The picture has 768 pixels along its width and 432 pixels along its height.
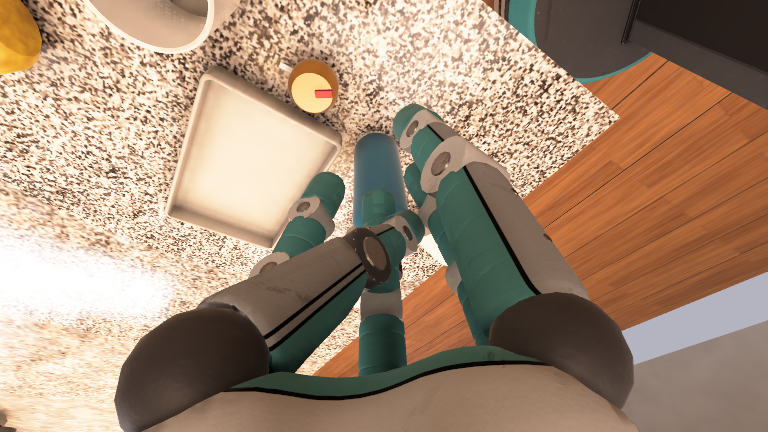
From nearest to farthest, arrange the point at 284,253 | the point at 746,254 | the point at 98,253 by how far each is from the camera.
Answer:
the point at 284,253 → the point at 98,253 → the point at 746,254

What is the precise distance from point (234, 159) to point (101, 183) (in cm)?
19.9

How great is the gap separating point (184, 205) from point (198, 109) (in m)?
0.185

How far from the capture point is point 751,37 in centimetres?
62.2

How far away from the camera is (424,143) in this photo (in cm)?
9.7

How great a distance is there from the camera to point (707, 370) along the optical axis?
360.7 centimetres

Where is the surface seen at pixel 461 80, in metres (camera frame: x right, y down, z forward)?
(0.089, -0.156, 0.350)

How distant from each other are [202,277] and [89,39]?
1.386ft

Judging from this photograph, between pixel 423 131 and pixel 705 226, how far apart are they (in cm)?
295.7

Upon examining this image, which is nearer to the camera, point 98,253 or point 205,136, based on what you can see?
point 205,136

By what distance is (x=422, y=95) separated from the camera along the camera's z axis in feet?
1.183

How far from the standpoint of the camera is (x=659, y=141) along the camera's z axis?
61.33 inches

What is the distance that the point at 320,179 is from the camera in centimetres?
14.6

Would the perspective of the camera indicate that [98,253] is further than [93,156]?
Yes

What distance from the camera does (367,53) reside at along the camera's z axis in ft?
1.064

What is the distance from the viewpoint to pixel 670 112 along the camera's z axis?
144.2 cm

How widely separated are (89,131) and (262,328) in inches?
18.99

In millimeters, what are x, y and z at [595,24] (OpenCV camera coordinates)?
(641, -581, 922)

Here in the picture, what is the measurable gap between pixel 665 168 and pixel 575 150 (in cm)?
181.4

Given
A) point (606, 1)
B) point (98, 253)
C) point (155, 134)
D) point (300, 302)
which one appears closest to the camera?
point (300, 302)

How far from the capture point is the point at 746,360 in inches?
133.08

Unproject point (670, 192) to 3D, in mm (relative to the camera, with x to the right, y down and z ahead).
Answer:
(1723, -141, 1828)
